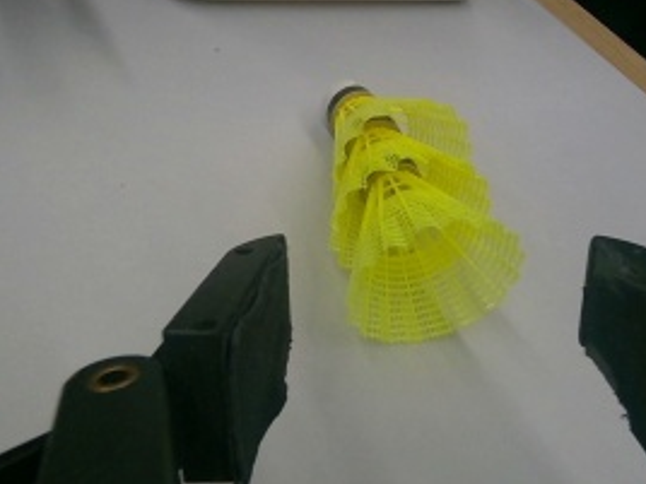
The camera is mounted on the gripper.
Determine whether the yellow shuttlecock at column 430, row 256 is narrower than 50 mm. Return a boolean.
false
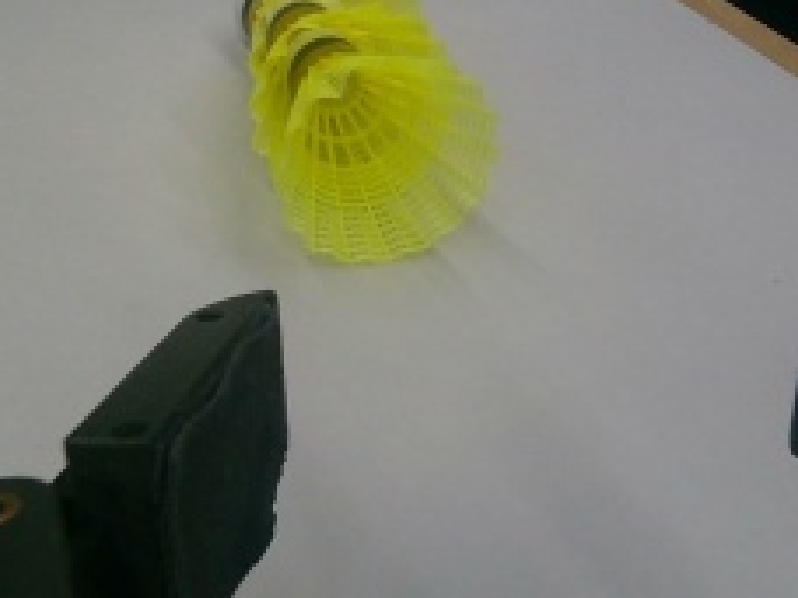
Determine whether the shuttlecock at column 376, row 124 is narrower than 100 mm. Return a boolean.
true
